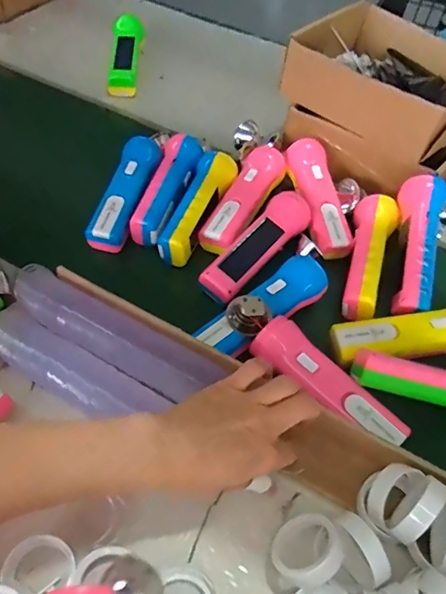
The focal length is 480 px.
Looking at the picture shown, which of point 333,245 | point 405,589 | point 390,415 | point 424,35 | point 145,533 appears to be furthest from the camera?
point 424,35

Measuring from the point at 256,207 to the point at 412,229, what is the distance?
176 millimetres

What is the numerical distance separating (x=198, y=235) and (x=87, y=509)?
31.3 cm

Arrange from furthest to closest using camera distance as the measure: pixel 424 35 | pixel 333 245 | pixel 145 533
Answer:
1. pixel 424 35
2. pixel 333 245
3. pixel 145 533

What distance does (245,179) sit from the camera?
594 millimetres

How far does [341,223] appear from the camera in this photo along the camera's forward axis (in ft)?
1.86

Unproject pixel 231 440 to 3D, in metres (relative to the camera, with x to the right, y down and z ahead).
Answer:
(0.006, 0.103, 0.338)

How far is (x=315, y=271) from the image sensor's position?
0.51 meters

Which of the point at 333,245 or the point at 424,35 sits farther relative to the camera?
the point at 424,35

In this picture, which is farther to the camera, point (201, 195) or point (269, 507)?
point (201, 195)

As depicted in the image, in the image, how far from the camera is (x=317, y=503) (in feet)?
1.29

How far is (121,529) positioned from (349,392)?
227mm

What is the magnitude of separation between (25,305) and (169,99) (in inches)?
19.17

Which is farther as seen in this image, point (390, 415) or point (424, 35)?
point (424, 35)

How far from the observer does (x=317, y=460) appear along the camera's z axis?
0.42 metres

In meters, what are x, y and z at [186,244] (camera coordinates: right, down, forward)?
(-0.041, -0.057, 0.533)

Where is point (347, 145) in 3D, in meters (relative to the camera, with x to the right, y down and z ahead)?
(0.153, -0.186, 0.616)

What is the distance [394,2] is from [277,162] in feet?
3.38

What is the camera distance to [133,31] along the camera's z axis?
815 mm

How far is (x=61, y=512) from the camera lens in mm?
368

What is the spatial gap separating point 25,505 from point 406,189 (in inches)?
19.88

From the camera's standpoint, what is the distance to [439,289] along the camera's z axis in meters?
0.68

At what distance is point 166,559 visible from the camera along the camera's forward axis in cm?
36.4
